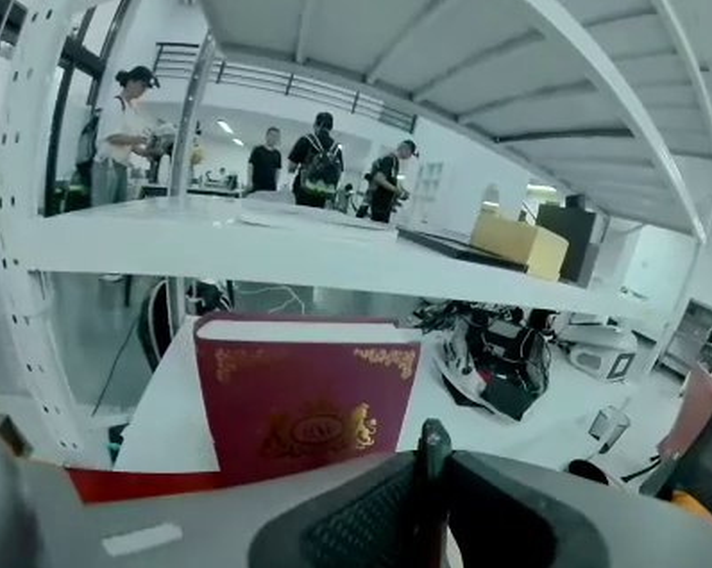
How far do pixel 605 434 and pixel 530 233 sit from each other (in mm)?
1570

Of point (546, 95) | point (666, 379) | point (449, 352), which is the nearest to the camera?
point (546, 95)

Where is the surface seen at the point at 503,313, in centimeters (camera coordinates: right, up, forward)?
(57.3, -10.9, 95.0)

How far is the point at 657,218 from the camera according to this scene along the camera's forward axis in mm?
744

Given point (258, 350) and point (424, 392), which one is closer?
point (258, 350)

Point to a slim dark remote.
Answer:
(428, 486)

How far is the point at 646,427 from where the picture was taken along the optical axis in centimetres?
125.1

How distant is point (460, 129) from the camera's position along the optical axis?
852 millimetres

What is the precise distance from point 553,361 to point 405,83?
1.231 m

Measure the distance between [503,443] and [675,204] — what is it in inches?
40.56

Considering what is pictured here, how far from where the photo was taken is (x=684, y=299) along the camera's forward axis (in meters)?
0.693

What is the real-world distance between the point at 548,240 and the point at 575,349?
3.112 ft

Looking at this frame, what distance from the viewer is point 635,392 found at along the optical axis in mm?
804

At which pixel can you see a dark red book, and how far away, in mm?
(306, 399), 193 mm

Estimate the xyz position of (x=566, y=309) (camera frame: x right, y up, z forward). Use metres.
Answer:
(0.398, -0.042, 0.415)

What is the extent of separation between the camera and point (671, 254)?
2210 mm

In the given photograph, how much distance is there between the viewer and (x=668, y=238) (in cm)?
227.0

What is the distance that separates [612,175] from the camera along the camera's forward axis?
0.651 metres

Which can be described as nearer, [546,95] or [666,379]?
[546,95]
